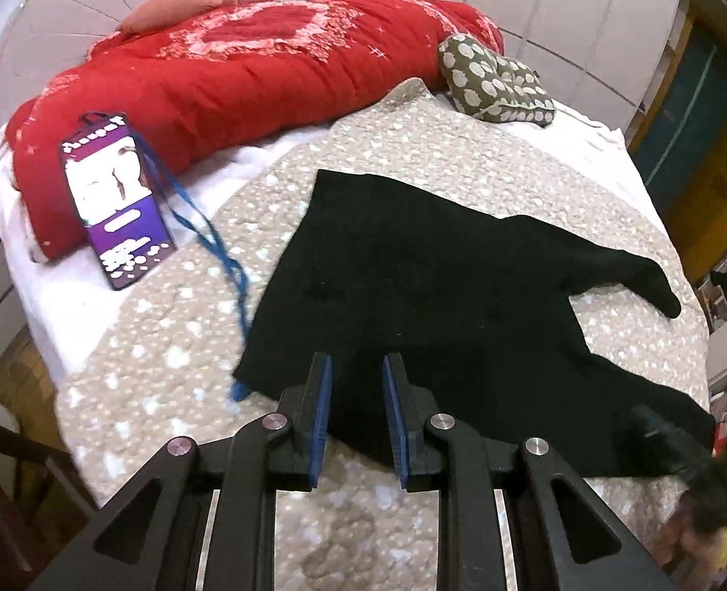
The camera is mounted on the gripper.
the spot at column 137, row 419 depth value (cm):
15.7
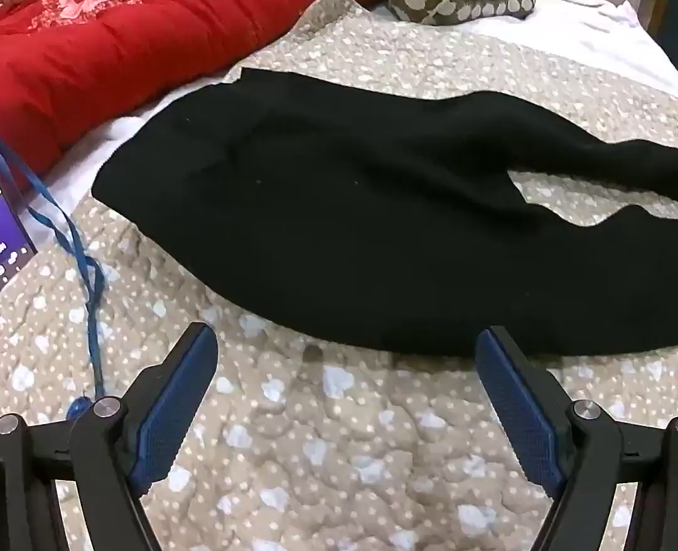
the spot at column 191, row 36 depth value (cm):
34.1
